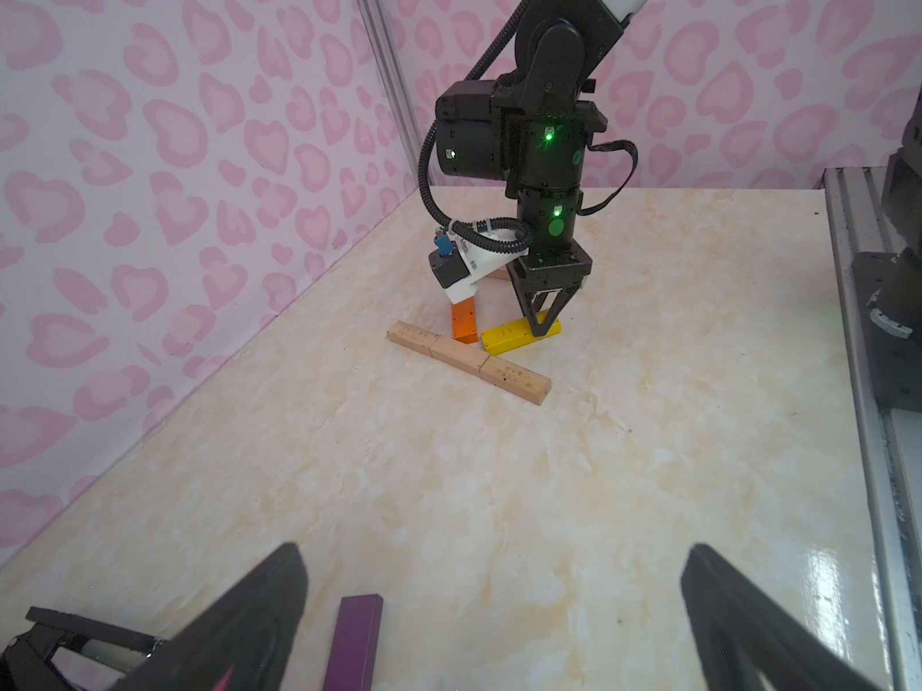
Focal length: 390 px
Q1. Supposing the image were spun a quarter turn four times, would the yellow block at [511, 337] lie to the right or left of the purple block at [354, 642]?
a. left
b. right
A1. b

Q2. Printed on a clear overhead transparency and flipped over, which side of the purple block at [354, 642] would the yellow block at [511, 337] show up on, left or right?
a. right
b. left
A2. b

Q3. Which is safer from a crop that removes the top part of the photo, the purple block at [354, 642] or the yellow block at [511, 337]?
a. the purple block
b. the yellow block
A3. a

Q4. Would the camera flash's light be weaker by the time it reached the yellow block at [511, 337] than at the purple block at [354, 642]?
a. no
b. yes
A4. b

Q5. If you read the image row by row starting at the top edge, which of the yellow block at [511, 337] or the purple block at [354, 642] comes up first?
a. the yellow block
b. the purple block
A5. a

